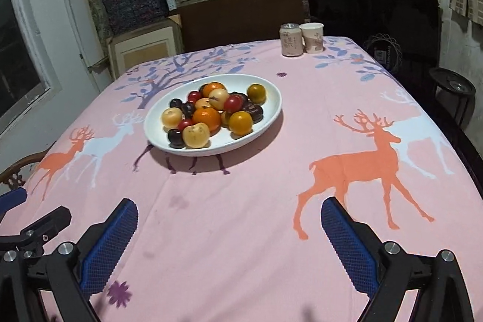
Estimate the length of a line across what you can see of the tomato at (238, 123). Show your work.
Actual size ≈ 3.7 cm
Endpoints: (228, 123), (252, 123)
Apparent size = 252 − 228 = 24 px
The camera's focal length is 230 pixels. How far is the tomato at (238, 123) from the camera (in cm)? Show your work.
Distance from the camera = focal length × actual size / apparent size = 230 × 3.7 / 24 = 35.5 cm
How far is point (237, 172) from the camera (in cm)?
32.3
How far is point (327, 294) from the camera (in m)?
0.164
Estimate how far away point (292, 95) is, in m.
0.461
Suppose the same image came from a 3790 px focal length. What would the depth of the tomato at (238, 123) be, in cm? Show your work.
Distance from the camera = focal length × actual size / apparent size = 3790 × 3.7 / 24 = 584.3 cm
